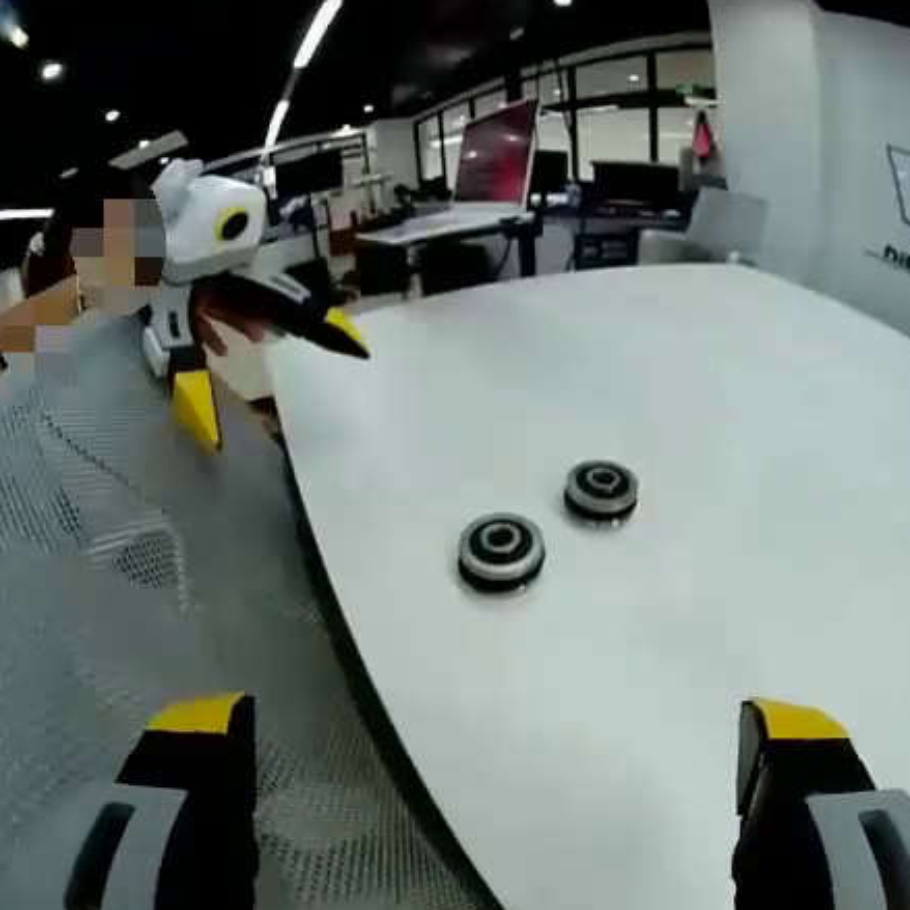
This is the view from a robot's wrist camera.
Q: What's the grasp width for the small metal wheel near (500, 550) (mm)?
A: 41mm
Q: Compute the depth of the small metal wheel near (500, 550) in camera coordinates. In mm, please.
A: 208mm
